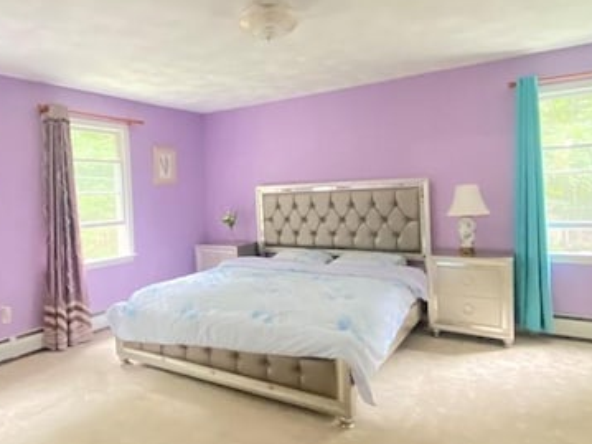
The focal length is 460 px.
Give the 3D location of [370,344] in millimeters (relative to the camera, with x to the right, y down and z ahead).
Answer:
(426, 717, 2793)

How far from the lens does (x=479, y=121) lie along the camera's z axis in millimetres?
4265

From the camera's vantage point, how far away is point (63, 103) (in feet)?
13.9

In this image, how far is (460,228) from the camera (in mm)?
4208

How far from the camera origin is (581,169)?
13.1ft

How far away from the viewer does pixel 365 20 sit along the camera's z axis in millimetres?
2924

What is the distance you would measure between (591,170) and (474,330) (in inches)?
64.5

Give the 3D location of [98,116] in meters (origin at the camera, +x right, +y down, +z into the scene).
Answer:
(-2.05, -1.09, 4.54)

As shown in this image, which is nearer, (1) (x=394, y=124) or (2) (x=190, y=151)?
(1) (x=394, y=124)

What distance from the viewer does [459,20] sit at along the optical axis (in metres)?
3.04

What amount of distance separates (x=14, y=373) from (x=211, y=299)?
5.63 feet

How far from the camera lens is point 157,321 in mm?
3278

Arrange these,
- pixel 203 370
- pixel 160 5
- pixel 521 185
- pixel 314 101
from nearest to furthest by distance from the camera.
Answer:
pixel 160 5
pixel 203 370
pixel 521 185
pixel 314 101

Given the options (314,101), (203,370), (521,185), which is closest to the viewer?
(203,370)

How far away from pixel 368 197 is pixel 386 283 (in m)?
1.20

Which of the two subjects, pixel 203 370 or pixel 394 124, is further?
pixel 394 124

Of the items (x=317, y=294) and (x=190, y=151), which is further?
(x=190, y=151)

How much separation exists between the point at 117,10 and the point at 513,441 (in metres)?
3.20

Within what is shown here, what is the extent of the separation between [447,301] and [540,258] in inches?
32.3

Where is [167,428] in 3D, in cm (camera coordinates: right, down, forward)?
(-76, 119, 267)

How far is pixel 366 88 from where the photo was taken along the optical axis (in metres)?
4.76

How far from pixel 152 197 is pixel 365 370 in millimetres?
3472

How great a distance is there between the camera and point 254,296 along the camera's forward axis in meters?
3.34
